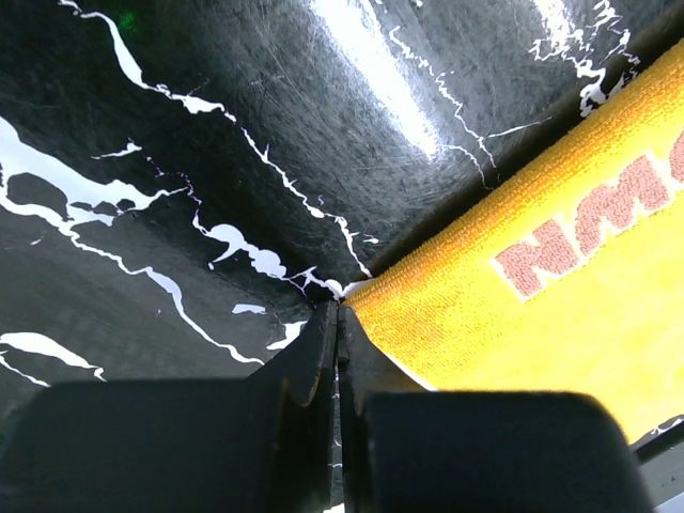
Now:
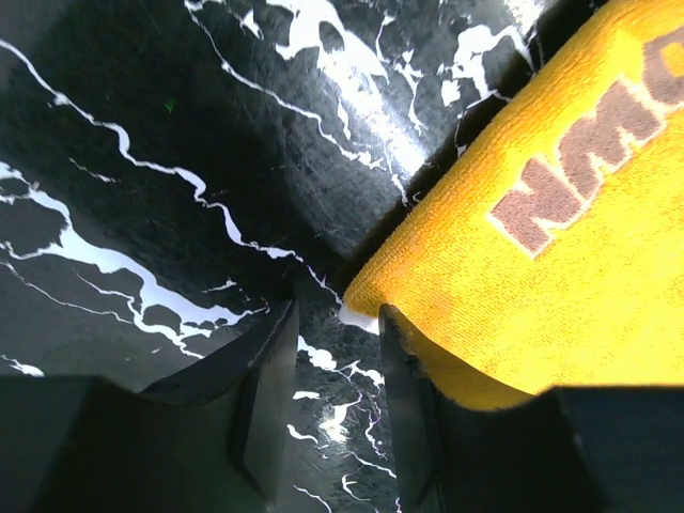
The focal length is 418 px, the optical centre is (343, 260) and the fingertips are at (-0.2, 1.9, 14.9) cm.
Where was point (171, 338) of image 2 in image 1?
[56, 224]
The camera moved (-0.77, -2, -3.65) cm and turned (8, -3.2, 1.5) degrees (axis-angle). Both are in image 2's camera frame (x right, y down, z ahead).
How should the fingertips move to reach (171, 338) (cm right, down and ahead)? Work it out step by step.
Match in image 1: (56, 224)
Lens distortion: small
With the camera's turn undone = (56, 224) rotated by (-8, 3.2, -1.5) degrees = (89, 290)
Parallax in x = 89 - 171 = -82 px
Pixels from centre = 89 - 343 = -254 px
Depth = (focal length * move right - pixels from centre * move ahead) / parallax = (418 * (-0.77) - (-254) * (-3.65)) / (-82) = (-321.86 - 927.1) / (-82) = -1248.96 / (-82) = 15.2 cm
Right of the camera = (x - centre x) * depth / focal length = (171 - 343) * 15.2 / 418 = -6.3 cm
Down from the camera = (y - centre y) * depth / focal length = (338 - 260) * 15.2 / 418 = 2.8 cm
Offset = (right, down, depth) - fingertips = (-6.3, 2.8, 15.2) - (-0.2, 1.9, 14.9) = (-6.1, 0.9, 0.3) cm
Between the fingers? no
